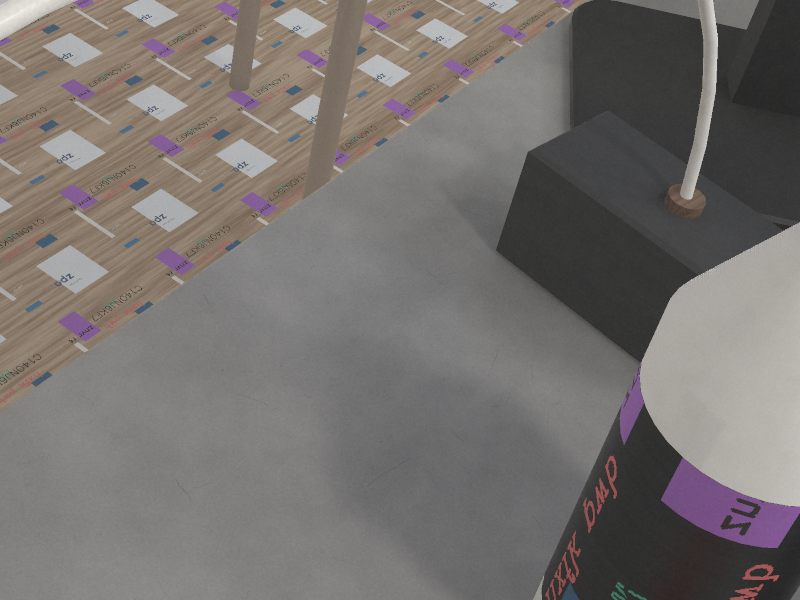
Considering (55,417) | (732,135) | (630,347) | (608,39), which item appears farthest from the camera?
(608,39)

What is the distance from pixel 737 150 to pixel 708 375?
0.343 meters

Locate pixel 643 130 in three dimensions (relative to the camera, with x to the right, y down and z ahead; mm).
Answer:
(118, -82, 660)

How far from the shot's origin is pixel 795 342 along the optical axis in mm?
333

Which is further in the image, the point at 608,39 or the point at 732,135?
the point at 608,39

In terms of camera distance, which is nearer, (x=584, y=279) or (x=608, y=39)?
(x=584, y=279)

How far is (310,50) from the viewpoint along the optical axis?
1.966 meters

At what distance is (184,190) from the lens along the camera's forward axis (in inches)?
66.46

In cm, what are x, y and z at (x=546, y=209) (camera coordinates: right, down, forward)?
(6.0, -3.7, 55.4)

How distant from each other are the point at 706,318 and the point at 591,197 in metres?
0.191

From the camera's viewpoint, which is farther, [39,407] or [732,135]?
[732,135]

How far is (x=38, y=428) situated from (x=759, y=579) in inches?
9.66

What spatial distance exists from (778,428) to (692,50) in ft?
1.394

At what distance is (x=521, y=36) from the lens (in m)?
2.107

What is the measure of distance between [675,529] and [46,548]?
20.0 cm

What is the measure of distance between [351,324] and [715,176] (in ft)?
0.688

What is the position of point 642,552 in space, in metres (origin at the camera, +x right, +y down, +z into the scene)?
(0.068, 0.071, 0.382)

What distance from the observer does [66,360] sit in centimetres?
145.0

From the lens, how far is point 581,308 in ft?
1.846

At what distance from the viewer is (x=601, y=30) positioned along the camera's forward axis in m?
0.720

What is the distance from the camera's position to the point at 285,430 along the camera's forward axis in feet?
1.613

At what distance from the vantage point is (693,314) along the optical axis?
13.94 inches

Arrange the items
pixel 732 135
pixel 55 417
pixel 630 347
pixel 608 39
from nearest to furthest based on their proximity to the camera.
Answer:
pixel 55 417, pixel 630 347, pixel 732 135, pixel 608 39
